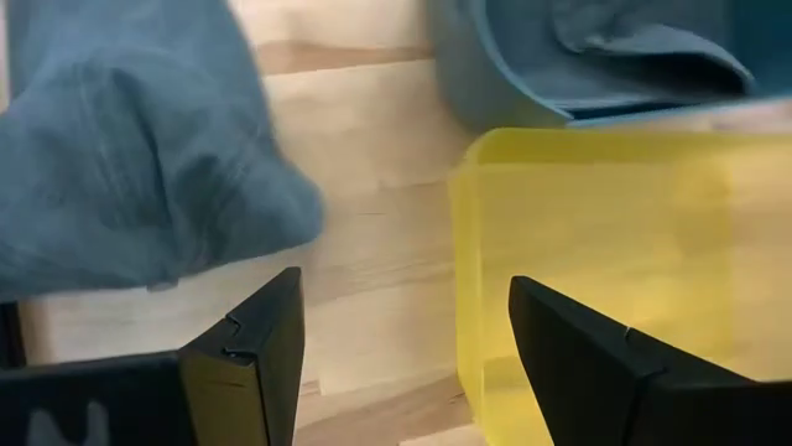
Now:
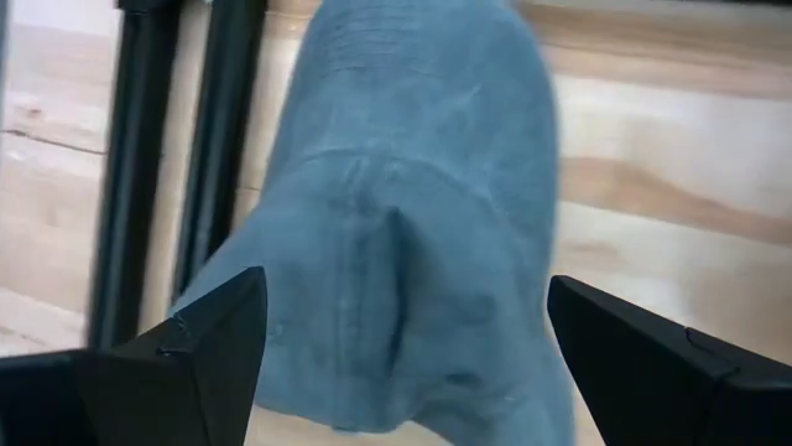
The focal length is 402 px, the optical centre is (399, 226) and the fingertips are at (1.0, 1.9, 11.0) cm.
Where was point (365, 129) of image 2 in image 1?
[77, 40]
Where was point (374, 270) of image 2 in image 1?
[116, 117]
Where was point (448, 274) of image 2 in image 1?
[166, 98]
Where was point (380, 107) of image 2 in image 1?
[83, 23]
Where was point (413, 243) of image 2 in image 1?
[136, 87]
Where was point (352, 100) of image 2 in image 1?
[59, 25]
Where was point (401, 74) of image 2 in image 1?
out of view
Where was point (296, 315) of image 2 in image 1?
[69, 178]
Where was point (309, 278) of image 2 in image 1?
[66, 139]
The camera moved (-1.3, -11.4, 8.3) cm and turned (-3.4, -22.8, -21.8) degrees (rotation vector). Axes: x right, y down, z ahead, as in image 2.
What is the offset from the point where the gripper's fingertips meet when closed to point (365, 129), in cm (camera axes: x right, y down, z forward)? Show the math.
Same point in image 1: (77, 40)
Lens distortion: small
Corrected for the turn = (77, 40) rotated by (3.4, 22.8, 21.8) degrees = (353, -21)
Parallax in y = -21 − 129 = -150 px
Pixels from centre = -21 − 226 = -247 px
Depth = (focal length × move down − pixels from centre × move ahead) / parallax = (402 × (-11.4) − (-247) × 8.3) / (-150) = (-4582.8 − (-2050.1)) / (-150) = -2532.7 / (-150) = 16.9 cm
Right of the camera = (x − centre x) × depth / focal length = (365 − 399) × 16.9 / 402 = -1.4 cm
Down from the camera = (y − centre y) × depth / focal length = (129 − 226) × 16.9 / 402 = -4.1 cm
From the fingertips = (right, down, depth) − fingertips = (-1.4, -4.1, 16.9) − (1.0, 1.9, 11.0) = (-2.4, -6.0, 5.9) cm
If I closed now, would that point be between the fingertips? no
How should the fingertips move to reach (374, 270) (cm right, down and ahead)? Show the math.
Same point in image 1: (116, 117)
Lens distortion: small
Corrected for the turn = (116, 117) rotated by (3.4, 22.8, 21.8) degrees = (358, 52)
Parallax in y = 52 − 270 = -218 px
Pixels from centre = 52 − 226 = -174 px
Depth = (focal length × move down − pixels from centre × move ahead) / parallax = (402 × (-11.4) − (-174) × 8.3) / (-218) = (-4582.8 − (-1444.2)) / (-218) = -3138.6 / (-218) = 14.4 cm
Right of the camera = (x − centre x) × depth / focal length = (374 − 399) × 14.4 / 402 = -0.9 cm
Down from the camera = (y − centre y) × depth / focal length = (270 − 226) × 14.4 / 402 = 1.6 cm
From the fingertips = (right, down, depth) − fingertips = (-0.9, 1.6, 14.4) − (1.0, 1.9, 11.0) = (-1.9, -0.3, 3.4) cm
If I closed now, would that point be between the fingertips? no
